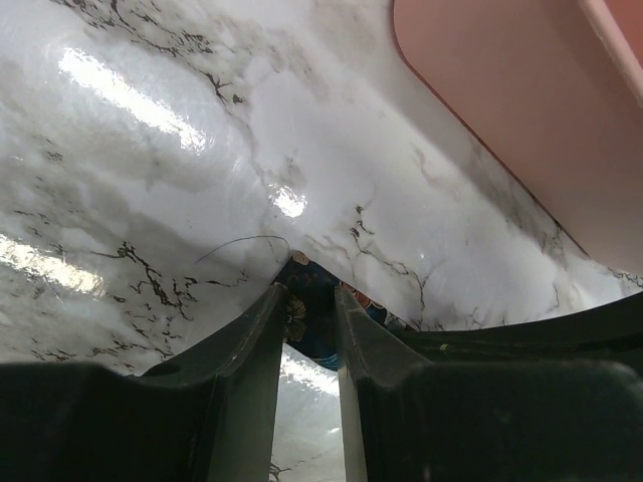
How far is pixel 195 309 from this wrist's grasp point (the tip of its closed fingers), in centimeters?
4.3

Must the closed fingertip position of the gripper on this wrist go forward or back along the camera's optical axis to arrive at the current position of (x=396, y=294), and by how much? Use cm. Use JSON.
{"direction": "forward", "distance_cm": 3.9}

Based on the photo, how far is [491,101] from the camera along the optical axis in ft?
0.507

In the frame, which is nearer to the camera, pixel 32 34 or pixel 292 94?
pixel 32 34

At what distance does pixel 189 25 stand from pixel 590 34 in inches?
4.68

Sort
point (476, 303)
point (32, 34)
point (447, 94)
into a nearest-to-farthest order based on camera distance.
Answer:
1. point (32, 34)
2. point (447, 94)
3. point (476, 303)

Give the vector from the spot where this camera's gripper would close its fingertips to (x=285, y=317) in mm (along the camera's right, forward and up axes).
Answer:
(-9, 12, -11)

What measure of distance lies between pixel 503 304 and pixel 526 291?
0.062 ft

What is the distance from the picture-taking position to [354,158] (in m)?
0.165

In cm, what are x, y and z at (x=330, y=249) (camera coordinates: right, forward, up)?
(0.2, 16.8, -0.2)

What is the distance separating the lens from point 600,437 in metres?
0.030

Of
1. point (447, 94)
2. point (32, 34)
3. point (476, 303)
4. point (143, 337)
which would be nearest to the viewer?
point (32, 34)

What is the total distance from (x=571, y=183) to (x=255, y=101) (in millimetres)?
143

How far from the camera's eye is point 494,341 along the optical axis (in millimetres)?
144

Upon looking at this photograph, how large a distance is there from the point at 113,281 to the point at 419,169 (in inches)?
5.26

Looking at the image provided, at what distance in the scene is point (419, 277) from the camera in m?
0.192

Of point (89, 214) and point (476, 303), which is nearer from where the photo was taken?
point (89, 214)

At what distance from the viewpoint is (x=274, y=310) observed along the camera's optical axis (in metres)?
0.124

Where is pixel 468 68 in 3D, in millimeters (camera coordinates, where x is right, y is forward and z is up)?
(53, 143, 65)

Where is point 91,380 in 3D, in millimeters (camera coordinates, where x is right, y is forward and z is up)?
(-21, 36, -12)

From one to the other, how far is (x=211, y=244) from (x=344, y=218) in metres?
0.056

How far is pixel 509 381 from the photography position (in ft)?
0.107

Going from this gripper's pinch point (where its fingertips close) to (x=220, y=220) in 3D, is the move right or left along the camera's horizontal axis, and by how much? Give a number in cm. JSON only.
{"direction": "left", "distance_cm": 3.2}

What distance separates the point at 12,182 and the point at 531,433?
14.6 cm

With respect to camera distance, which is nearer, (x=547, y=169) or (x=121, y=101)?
(x=121, y=101)

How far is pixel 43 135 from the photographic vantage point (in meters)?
0.119

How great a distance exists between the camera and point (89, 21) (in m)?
0.119
